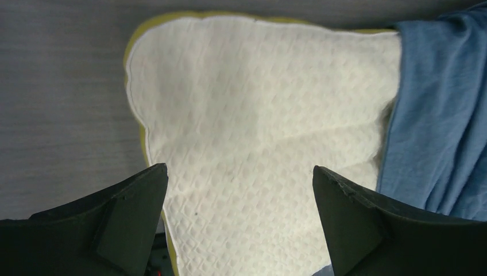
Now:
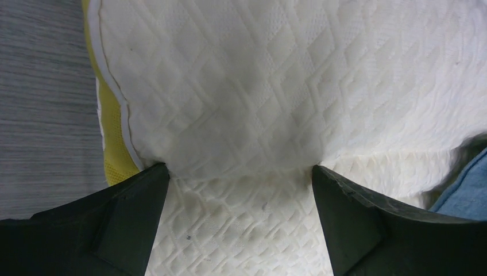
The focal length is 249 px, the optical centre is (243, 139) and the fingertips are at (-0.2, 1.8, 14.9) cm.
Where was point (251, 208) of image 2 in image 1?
[227, 182]
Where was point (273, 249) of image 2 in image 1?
[249, 206]
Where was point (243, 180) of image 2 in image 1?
[218, 165]
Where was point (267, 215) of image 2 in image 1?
[238, 184]
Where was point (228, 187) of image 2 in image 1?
[211, 172]
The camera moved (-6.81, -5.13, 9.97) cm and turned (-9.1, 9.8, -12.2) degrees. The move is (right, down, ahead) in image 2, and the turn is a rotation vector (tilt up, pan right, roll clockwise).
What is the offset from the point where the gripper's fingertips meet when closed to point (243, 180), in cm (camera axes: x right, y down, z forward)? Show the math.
Match in image 1: (218, 165)
Lens distortion: small
Corrected for the turn = (218, 165) rotated by (9.1, -9.8, 12.2) degrees = (173, 115)
Parallax in x = 173 - 243 = -70 px
Pixels from centre = 173 - 243 = -70 px
Depth = (focal length * move right - pixels from centre * move ahead) / parallax = (249 * (-6.81) - (-70) * 9.97) / (-70) = (-1695.69 - (-697.9)) / (-70) = -997.79 / (-70) = 14.3 cm
Right of the camera = (x - centre x) * depth / focal length = (243 - 243) * 14.3 / 249 = 0.0 cm
Down from the camera = (y - centre y) * depth / focal length = (180 - 139) * 14.3 / 249 = 2.4 cm
From the fingertips = (right, down, depth) - fingertips = (0.0, 2.4, 14.3) - (-0.2, 1.8, 14.9) = (0.2, 0.6, -0.6) cm
If I closed now, would that point be between the fingertips? yes
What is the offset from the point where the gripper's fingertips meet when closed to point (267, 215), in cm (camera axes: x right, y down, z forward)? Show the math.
Match in image 1: (238, 184)
Lens distortion: small
Corrected for the turn = (238, 184) rotated by (9.1, -9.8, 12.2) degrees = (190, 138)
Parallax in x = 190 - 267 = -77 px
Pixels from centre = 190 - 243 = -53 px
Depth = (focal length * move right - pixels from centre * move ahead) / parallax = (249 * (-6.81) - (-53) * 9.97) / (-77) = (-1695.69 - (-528.41)) / (-77) = -1167.28 / (-77) = 15.2 cm
Right of the camera = (x - centre x) * depth / focal length = (267 - 243) * 15.2 / 249 = 1.5 cm
Down from the camera = (y - centre y) * depth / focal length = (215 - 139) * 15.2 / 249 = 4.6 cm
From the fingertips = (right, down, depth) - fingertips = (1.5, 4.6, 15.2) - (-0.2, 1.8, 14.9) = (1.7, 2.8, 0.3) cm
If I closed now, would that point be between the fingertips? no
